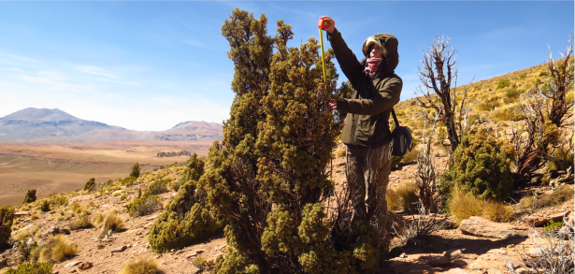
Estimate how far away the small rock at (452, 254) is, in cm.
325.0
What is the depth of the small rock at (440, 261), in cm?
307.2
